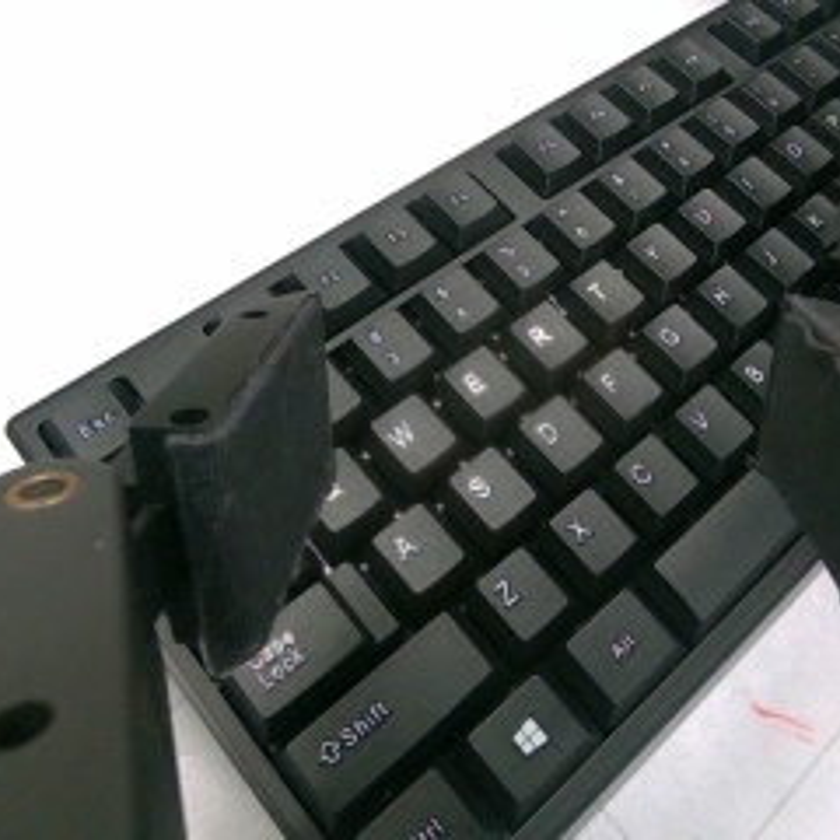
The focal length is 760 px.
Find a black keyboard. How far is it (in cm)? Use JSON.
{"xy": [554, 544], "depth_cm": 14.9}
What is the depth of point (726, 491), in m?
0.161
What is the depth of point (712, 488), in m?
0.161
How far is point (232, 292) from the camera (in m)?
0.167
